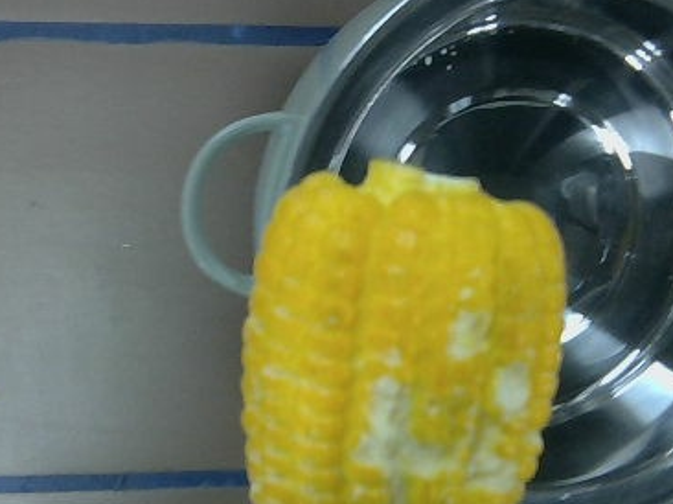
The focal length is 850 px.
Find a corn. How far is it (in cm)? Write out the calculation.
Pixel: (403, 328)
Edges: (243, 420), (533, 473)
Apparent span = sqrt((533 - 243)^2 + (473 - 420)^2) = 295 px
Actual span ≈ 4.5 cm
Distance from the camera = focal length * actual span / apparent span = 850 * 4.5 / 295 = 13.0 cm
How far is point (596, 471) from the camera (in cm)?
37.1
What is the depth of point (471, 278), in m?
0.121
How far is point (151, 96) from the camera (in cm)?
43.6
